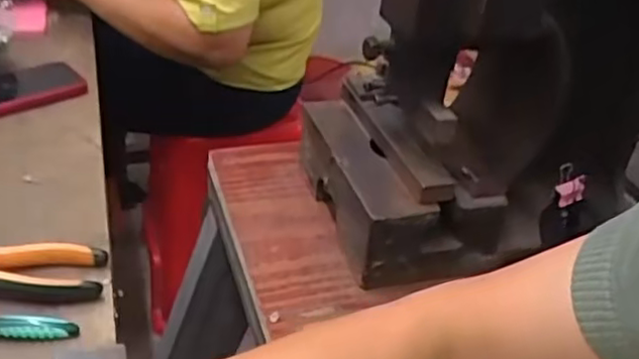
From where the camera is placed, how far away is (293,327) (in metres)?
0.568

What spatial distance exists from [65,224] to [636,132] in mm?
531

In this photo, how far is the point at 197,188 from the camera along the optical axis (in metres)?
1.256

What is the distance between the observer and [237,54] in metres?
1.051

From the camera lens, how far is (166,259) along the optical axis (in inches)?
54.56

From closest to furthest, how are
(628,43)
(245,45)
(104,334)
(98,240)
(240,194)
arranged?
(104,334) → (98,240) → (628,43) → (240,194) → (245,45)

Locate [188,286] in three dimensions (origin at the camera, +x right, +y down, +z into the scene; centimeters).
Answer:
(-17.1, 14.0, 87.7)

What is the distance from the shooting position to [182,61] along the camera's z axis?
1027 mm

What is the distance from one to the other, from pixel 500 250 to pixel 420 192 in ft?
0.362

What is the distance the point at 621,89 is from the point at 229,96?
2.312 ft

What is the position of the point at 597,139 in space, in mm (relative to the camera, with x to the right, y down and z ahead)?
(254, -36, 647)

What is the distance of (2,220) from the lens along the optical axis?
603 mm

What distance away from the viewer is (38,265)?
1.772 feet

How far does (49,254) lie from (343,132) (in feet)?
0.967

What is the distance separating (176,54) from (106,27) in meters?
0.106

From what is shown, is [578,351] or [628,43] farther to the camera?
[628,43]

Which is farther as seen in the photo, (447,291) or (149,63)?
(149,63)

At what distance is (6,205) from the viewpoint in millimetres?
618

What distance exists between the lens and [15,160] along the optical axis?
661 millimetres

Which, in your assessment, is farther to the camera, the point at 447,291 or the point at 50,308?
the point at 50,308

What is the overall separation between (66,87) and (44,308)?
36.2 cm

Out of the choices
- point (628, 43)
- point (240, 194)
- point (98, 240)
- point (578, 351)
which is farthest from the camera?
point (240, 194)

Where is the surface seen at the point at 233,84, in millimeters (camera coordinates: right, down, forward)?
(-148, -163, 1169)
